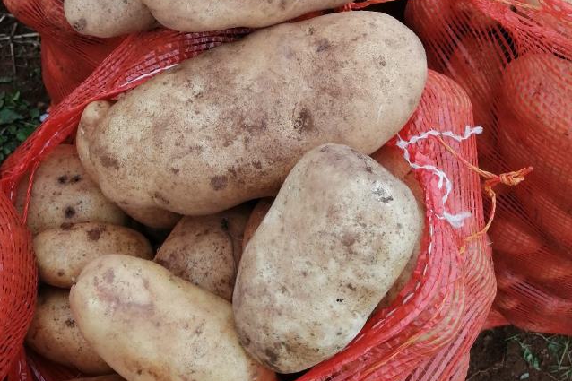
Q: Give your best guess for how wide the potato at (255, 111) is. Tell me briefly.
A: Close to 8.7 cm.
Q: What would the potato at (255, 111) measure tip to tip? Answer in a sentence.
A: My estimate is 20.7 cm.
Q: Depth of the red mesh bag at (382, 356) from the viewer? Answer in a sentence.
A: That's 64.0 cm.
